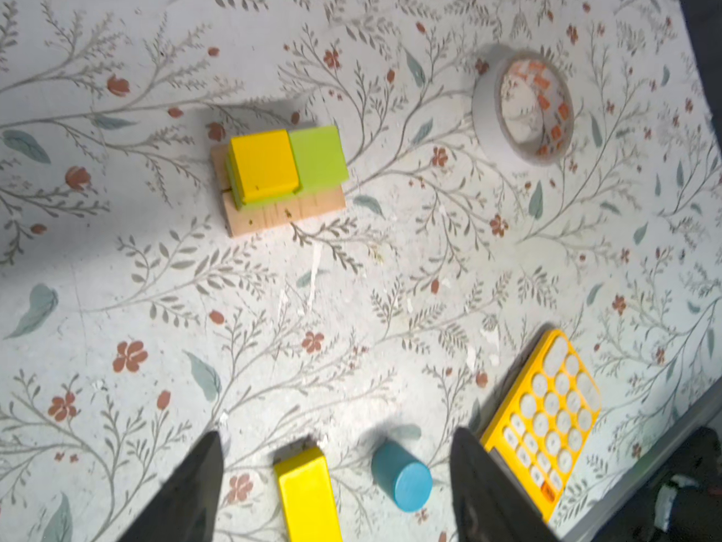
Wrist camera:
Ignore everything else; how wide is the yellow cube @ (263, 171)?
The yellow cube @ (263, 171): about 3.3 cm.
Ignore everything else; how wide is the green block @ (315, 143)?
The green block @ (315, 143): about 2.8 cm.
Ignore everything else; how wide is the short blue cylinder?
The short blue cylinder: about 2.8 cm.
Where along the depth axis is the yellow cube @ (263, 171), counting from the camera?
Looks like 19.4 cm.
